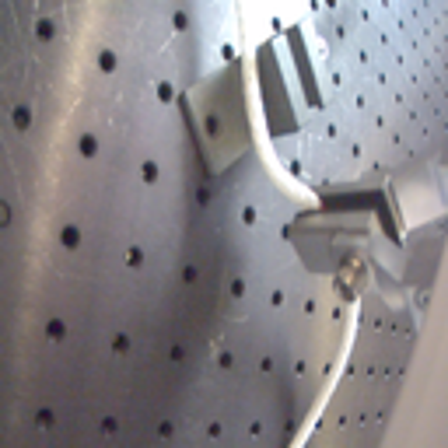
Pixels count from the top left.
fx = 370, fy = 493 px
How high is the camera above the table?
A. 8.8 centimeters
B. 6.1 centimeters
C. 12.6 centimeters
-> C
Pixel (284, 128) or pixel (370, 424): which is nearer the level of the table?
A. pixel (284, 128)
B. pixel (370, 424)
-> B
